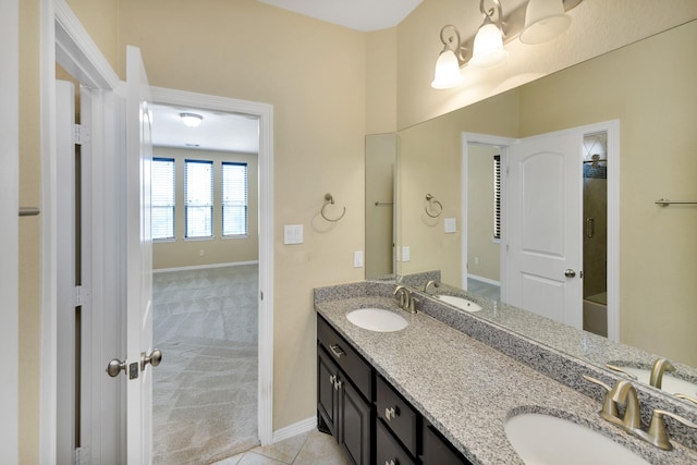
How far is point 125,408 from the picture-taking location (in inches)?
57.7

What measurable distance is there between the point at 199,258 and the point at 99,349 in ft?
19.6

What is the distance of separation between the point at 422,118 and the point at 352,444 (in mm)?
1841

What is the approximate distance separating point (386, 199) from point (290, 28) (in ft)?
4.09

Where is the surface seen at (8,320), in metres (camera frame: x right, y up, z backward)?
(-0.68, -0.18, -0.60)

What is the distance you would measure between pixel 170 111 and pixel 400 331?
13.6 feet

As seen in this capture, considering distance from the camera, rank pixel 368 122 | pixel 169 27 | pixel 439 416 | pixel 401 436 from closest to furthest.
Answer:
pixel 439 416 → pixel 401 436 → pixel 169 27 → pixel 368 122

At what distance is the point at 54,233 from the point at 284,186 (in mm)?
1186

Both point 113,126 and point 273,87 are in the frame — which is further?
point 273,87

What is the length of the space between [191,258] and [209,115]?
376 centimetres

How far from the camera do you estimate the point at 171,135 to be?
211 inches

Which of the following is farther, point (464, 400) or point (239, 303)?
point (239, 303)

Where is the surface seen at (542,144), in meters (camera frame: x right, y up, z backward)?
(0.75, 0.34, -1.15)

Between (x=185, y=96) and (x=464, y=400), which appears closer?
(x=464, y=400)

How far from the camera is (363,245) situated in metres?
2.15

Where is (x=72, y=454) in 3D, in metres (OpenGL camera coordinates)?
(-1.26, -1.01, -1.36)

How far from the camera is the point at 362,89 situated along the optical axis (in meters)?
2.10

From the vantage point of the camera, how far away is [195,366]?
2748 millimetres

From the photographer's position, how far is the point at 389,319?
73.2 inches

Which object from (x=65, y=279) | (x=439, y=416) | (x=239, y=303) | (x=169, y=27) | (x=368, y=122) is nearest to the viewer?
(x=439, y=416)

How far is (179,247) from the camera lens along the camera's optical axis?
660cm

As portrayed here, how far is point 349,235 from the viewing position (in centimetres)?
210

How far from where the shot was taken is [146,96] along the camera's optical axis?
1.33m
